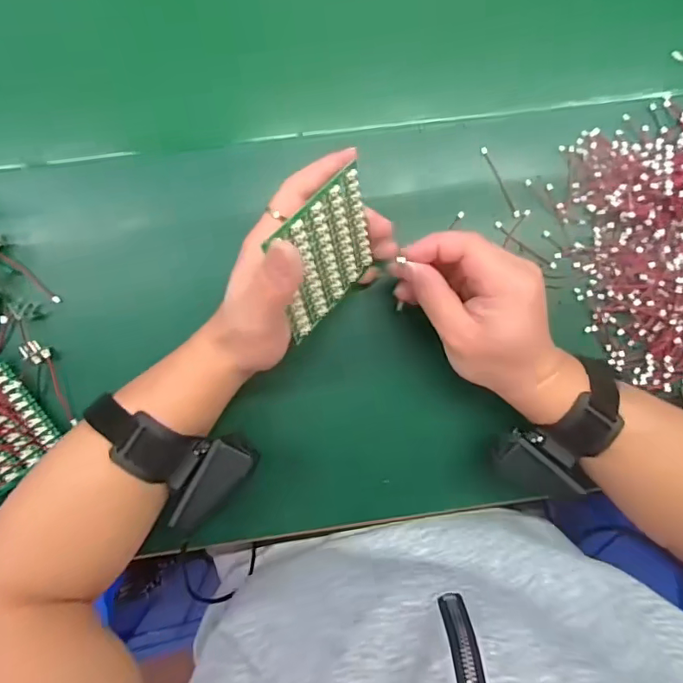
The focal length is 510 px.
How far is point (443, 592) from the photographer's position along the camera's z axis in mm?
312

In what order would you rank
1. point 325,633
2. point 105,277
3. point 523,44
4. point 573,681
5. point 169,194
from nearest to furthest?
point 573,681
point 325,633
point 105,277
point 169,194
point 523,44

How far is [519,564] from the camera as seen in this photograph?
0.34 metres

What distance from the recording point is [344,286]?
349 millimetres

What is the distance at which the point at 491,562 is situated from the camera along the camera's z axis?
0.35 meters

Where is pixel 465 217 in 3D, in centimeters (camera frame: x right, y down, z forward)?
(9.6, -9.6, 39.5)

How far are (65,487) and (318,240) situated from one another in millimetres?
228

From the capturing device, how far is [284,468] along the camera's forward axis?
382 mm

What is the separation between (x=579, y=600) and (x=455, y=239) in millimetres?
226

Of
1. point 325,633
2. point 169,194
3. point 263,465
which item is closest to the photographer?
point 325,633

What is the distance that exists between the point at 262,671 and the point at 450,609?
0.11 metres

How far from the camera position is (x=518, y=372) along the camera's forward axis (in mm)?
333

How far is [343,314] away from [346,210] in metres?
0.09

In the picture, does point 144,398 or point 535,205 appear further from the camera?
point 535,205

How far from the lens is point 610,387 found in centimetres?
34.4

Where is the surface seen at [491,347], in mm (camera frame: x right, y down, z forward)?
(96, 4, 326)

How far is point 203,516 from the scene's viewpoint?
34.1 cm

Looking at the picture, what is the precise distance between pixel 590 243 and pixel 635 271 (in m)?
0.04

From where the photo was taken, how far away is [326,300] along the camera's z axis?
1.104 ft

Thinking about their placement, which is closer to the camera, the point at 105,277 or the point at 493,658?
the point at 493,658

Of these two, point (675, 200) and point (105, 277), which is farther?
point (105, 277)

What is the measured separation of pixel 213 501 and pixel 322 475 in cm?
8.7

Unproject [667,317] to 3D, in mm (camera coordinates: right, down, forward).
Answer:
(248, -18, 389)
